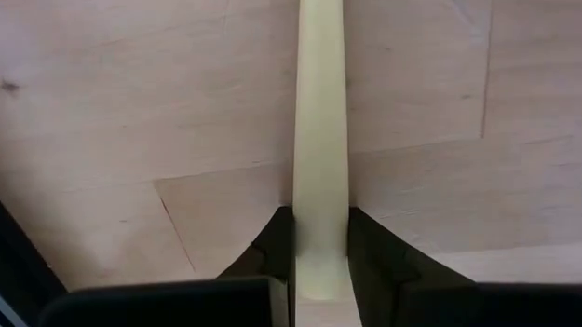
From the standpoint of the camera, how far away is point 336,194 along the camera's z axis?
0.09m

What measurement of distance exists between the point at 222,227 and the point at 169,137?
1.67 inches

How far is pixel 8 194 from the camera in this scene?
0.424ft

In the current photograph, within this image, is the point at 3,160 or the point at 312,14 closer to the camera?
the point at 312,14

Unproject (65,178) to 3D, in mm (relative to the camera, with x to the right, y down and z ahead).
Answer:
(-92, 6, 122)

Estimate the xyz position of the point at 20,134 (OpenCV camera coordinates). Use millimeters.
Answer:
(-103, -11, 114)

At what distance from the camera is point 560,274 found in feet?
0.39

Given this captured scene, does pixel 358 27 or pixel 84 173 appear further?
pixel 84 173

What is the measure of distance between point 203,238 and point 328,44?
9.4 centimetres

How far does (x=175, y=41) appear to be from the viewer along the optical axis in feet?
0.30

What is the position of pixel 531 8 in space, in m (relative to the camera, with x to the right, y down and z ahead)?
(0.064, -0.041, 0.079)

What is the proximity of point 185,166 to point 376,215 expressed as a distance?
7.4 cm

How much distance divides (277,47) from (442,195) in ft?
0.25

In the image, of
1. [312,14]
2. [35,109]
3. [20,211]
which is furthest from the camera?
[20,211]

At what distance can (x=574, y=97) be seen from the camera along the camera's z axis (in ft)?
0.29

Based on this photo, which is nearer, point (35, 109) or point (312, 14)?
point (312, 14)

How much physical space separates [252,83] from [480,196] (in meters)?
0.09

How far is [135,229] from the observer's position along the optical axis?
0.432 feet

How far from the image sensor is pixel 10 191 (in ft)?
0.42

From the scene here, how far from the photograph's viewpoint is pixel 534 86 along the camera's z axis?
0.09m

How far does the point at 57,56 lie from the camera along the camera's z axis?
9.8 centimetres

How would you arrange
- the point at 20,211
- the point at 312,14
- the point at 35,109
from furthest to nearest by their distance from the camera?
the point at 20,211 > the point at 35,109 > the point at 312,14

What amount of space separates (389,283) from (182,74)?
3.33 inches
